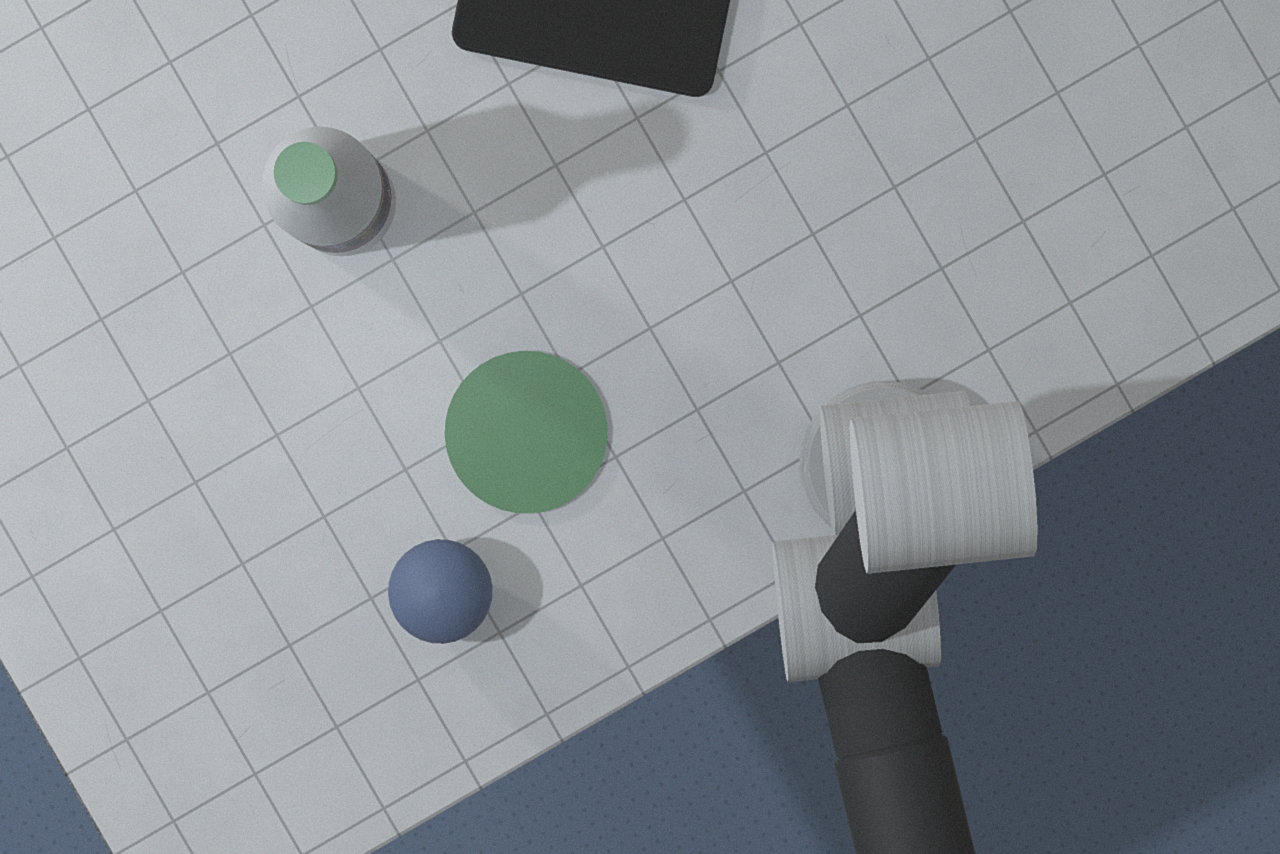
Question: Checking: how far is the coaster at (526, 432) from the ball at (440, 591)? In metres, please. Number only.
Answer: 0.11

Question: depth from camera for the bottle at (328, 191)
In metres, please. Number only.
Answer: 1.85

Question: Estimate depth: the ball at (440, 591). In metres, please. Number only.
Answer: 2.02

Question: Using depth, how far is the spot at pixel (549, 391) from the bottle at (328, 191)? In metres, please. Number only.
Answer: 0.27

